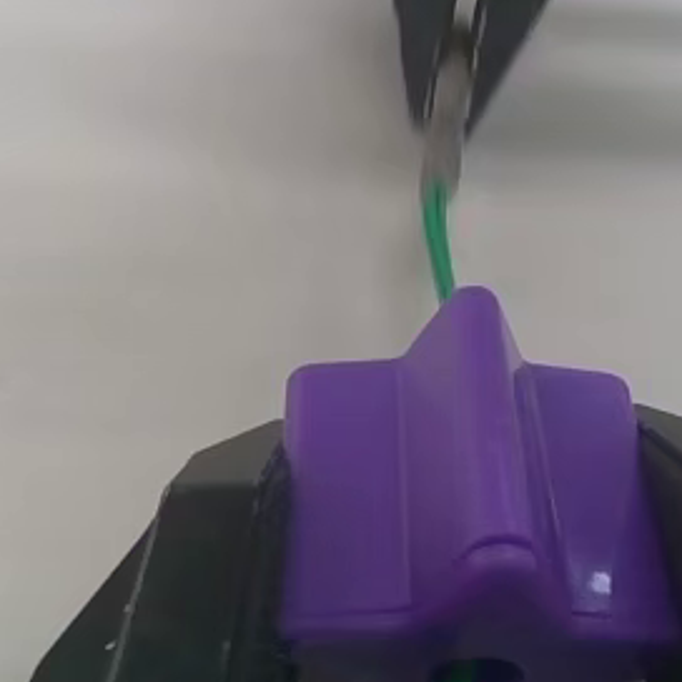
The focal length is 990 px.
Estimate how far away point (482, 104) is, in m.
0.132
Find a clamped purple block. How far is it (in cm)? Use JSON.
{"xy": [475, 522], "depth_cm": 7.1}
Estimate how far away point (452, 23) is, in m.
0.133
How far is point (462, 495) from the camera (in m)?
0.074
